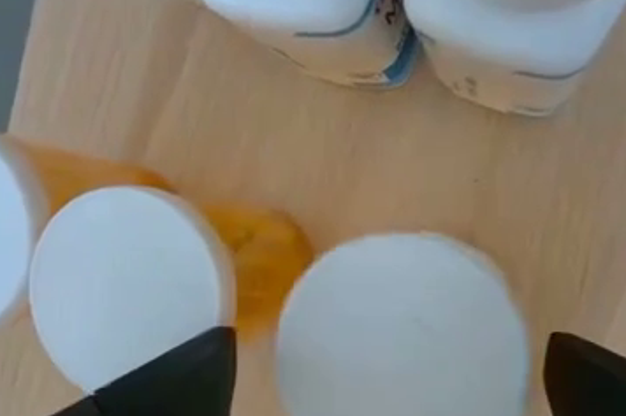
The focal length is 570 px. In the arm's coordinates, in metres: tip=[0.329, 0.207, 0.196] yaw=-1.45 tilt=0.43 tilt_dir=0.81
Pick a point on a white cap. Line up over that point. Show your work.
White cap: at (403, 360)
Where the gripper would land: (393, 358)
Error right in the picture ≈ 0.004 m
Error up in the picture ≈ 0.002 m
Picture right, in the arm's axes = (cos(yaw), sin(yaw)) = (cos(-1.45), sin(-1.45)) = (0.121, -0.993)
Picture up, in the arm's axes = (-sin(yaw), cos(yaw)) = (0.993, 0.121)
Move = error right · picture right + error up · picture up = 0.004 · (0.121, -0.993) + 0.002 · (0.993, 0.121) = (0.002, -0.004) m
Target = tip + move = (0.329, 0.207) + (0.002, -0.004) = (0.331, 0.203) m
Distance to move = √(0.002² + (-0.004)²) = 0.004 m
Lined up before moving (within 0.02 m)? 0.004 < 0.02, so yes
